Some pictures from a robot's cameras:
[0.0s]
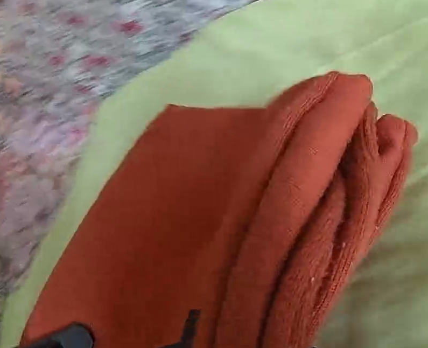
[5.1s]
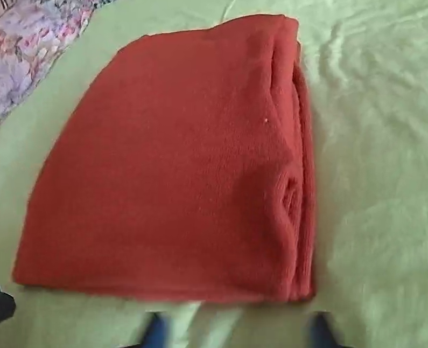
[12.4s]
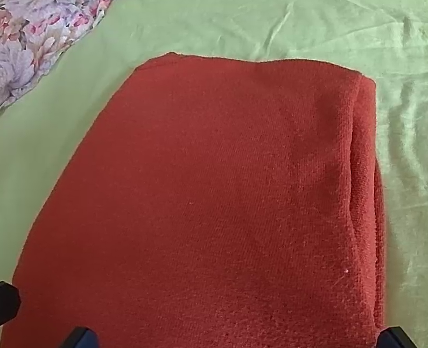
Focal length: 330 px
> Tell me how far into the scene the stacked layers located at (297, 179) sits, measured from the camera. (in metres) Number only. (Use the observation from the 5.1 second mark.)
0.172
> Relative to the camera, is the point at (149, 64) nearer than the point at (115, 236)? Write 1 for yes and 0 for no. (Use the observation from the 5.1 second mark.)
0
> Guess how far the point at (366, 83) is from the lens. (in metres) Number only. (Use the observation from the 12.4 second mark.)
0.212
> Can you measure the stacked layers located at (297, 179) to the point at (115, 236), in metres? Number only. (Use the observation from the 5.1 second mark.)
0.114
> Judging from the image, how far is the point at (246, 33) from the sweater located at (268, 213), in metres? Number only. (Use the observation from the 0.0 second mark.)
0.308
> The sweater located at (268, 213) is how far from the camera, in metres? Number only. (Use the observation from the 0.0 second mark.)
0.093
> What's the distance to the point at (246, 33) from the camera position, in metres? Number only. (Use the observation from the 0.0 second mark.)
0.349
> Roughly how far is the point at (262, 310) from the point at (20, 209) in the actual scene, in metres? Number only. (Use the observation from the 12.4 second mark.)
0.266
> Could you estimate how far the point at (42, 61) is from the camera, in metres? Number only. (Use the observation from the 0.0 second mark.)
0.601
